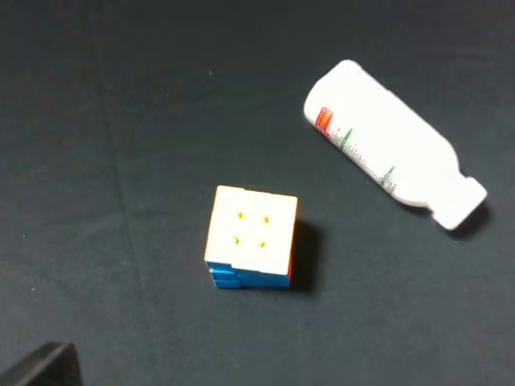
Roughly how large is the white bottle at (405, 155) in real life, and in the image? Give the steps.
Actual size ~ 14.8 cm
Endpoints: (320, 79), (470, 213)
Size in pixels = sqrt((470 - 320)**2 + (213 - 79)**2) = 201 px
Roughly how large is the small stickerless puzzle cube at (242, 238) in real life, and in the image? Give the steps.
Actual size ~ 5.7 cm
Endpoints: (207, 235), (292, 243)
Size in pixels = sqrt((292 - 207)**2 + (243 - 235)**2) = 85 px
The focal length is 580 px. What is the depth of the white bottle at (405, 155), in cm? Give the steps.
Depth = focal length * actual size / size in pixels = 580 * 14.8 / 201 = 42.7 cm
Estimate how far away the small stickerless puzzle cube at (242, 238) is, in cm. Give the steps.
Depth = focal length * actual size / size in pixels = 580 * 5.7 / 85 = 38.9 cm
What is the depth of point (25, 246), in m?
0.440
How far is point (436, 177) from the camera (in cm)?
42.8
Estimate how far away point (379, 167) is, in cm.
43.7
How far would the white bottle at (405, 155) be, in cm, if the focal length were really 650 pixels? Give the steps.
Depth = focal length * actual size / size in pixels = 650 * 14.8 / 201 = 47.9 cm
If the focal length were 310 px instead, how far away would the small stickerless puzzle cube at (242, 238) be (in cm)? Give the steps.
Depth = focal length * actual size / size in pixels = 310 * 5.7 / 85 = 20.8 cm
